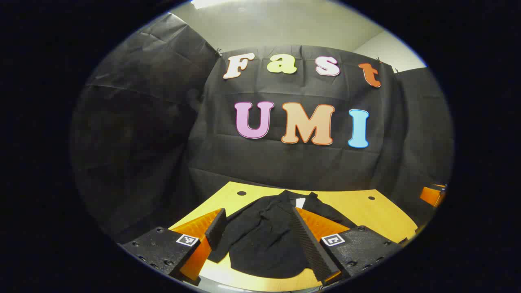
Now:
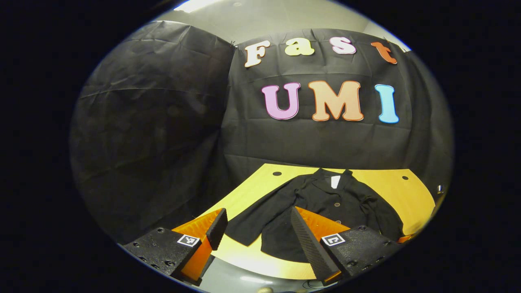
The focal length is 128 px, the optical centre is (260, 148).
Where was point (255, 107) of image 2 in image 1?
[225, 122]
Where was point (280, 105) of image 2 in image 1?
[250, 123]
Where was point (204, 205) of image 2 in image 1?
[168, 219]
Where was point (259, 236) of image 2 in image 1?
[227, 254]
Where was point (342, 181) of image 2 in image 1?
[306, 203]
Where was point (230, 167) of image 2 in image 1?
[195, 182]
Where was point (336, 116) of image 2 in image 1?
[305, 139]
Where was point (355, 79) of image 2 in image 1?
[331, 103]
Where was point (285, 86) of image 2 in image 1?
[258, 104]
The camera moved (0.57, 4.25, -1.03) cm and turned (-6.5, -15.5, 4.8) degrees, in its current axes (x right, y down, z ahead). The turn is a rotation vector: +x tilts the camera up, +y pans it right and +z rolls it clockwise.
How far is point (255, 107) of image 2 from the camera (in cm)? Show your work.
In image 1: (225, 122)
Lens distortion: too large to triangulate
Depth by eye ~ 94.1 cm
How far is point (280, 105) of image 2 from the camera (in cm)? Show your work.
In image 1: (250, 123)
Lens distortion: too large to triangulate
Depth by eye ~ 84.9 cm
